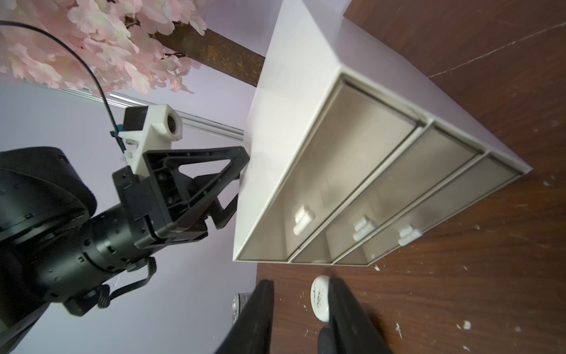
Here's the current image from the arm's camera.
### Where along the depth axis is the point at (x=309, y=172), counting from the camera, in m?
0.10m

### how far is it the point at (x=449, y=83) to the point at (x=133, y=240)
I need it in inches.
12in

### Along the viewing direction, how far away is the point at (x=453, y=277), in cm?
15cm

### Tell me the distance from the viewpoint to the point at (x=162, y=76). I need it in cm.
33cm

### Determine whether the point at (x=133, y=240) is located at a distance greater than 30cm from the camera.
no

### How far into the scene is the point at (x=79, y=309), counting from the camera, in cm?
19cm

